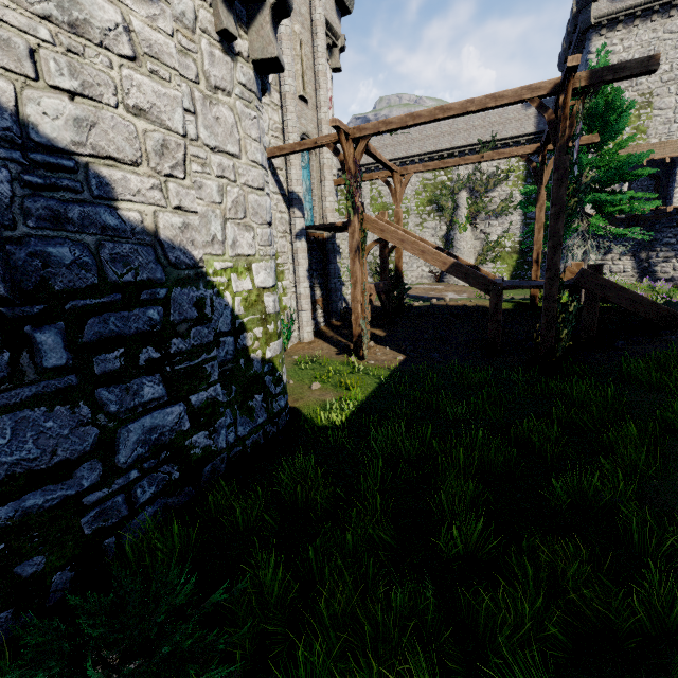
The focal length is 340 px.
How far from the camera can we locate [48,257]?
354cm

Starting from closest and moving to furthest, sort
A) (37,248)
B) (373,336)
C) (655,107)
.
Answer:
(37,248) → (373,336) → (655,107)

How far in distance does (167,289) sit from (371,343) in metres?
10.1

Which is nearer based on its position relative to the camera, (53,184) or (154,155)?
(53,184)

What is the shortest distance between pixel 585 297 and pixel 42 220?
1294 centimetres

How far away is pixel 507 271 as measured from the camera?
115 feet

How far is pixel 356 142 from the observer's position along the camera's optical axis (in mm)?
11914

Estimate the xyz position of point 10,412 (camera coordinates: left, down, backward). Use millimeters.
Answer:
(3227, 722, -3326)

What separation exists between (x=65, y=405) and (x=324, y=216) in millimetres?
14830

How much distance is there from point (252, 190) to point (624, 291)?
10930 mm

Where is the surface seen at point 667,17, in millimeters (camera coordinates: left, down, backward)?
(-23712, -23177, -24438)

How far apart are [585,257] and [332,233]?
39.7 ft

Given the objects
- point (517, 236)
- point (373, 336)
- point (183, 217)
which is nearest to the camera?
point (183, 217)

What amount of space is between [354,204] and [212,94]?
22.3 feet

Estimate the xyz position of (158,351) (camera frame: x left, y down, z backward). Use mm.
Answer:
(2525, 170, -4738)

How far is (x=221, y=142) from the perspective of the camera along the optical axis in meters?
5.60

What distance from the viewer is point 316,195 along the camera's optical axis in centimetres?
1625

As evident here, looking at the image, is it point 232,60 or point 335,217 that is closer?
point 232,60

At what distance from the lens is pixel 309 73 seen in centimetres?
1526

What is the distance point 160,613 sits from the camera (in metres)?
2.77

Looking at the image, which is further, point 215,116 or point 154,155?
point 215,116

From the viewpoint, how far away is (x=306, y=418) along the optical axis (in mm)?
7930

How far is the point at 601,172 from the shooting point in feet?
47.8
